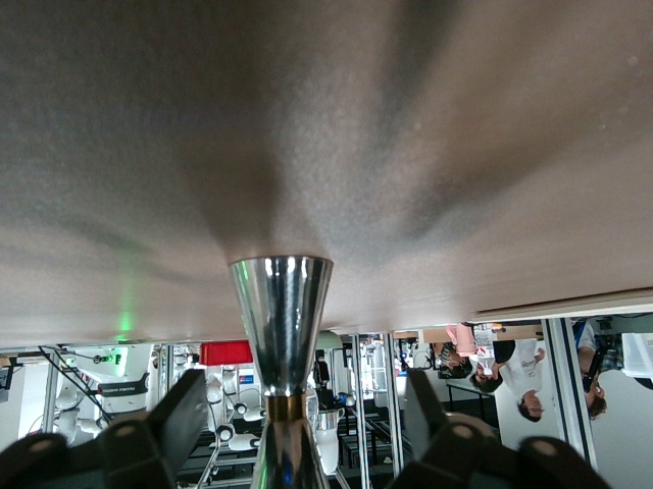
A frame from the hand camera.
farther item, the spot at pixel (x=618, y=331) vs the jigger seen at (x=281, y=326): the spot at pixel (x=618, y=331)
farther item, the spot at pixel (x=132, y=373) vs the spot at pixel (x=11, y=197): the spot at pixel (x=132, y=373)
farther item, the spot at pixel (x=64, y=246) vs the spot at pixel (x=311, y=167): the spot at pixel (x=64, y=246)
